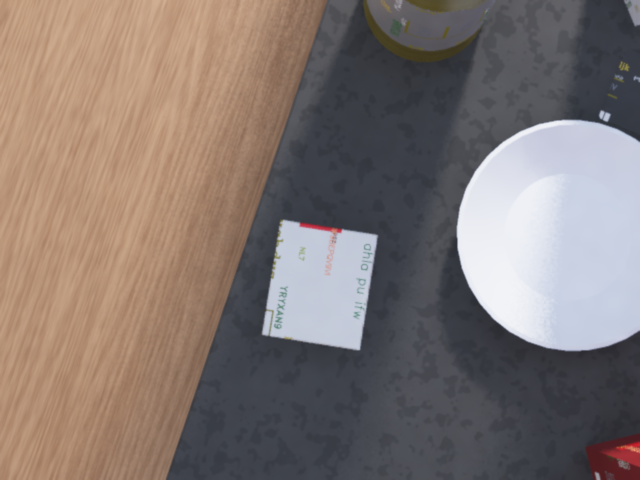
range to the plate seen at (557,235) ... 102 cm.
the box seen at (320,285) distance from viewpoint ... 99 cm.
the plate seen at (557,235) / the box seen at (320,285) distance ... 17 cm.
depth at pixel (224,257) ... 185 cm.
3D distance between pixel (224,257) and pixel (387,79) ... 84 cm.
